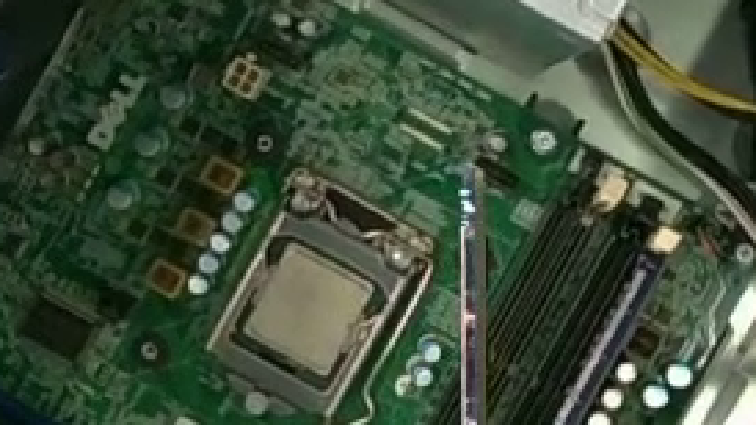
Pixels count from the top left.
Prompt: To pick up the processor socket @ (335, 282), how wide is it across? Answer in a sentence.
Response: The processor socket @ (335, 282) is roughly 50 mm across.

Prompt: Say the depth of the processor socket @ (335, 282). Answer in a sentence.
Response: The photo places the processor socket @ (335, 282) at a depth of 339 mm.

